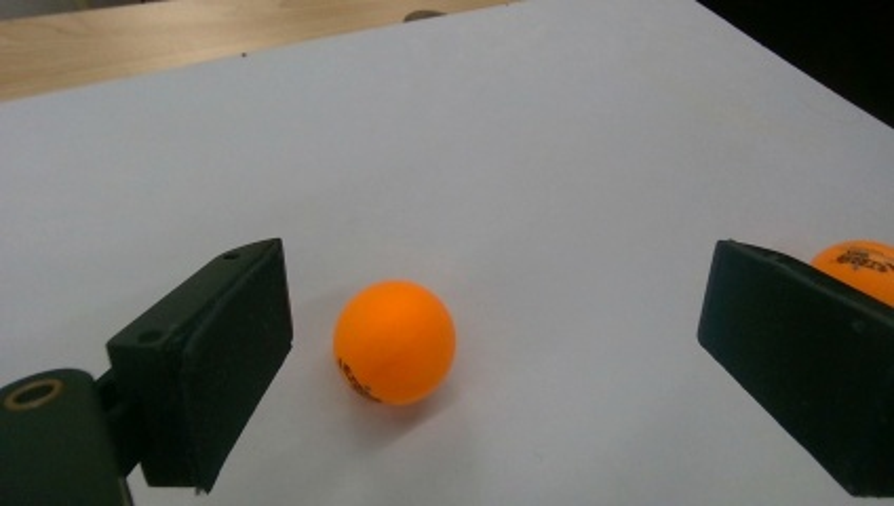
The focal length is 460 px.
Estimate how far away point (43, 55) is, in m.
0.254
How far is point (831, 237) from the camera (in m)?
0.260
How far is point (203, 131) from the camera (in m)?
0.215
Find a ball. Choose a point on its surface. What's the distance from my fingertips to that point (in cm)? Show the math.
Where the fingertips would meet: at (487, 261), depth ≈ 11.2 cm
Ball: at (393, 342), depth ≈ 13.7 cm
Ahead = object depth - fingertip depth = 13.7 - 11.2 = 2.5 cm
Right of the fingertips ≈ -2.6 cm
Down from the fingertips ≈ 2.5 cm
Distance = √(ahead² + right² + down²) = √(2.5² + (-2.6)² + 2.5²) = 4.4 cm
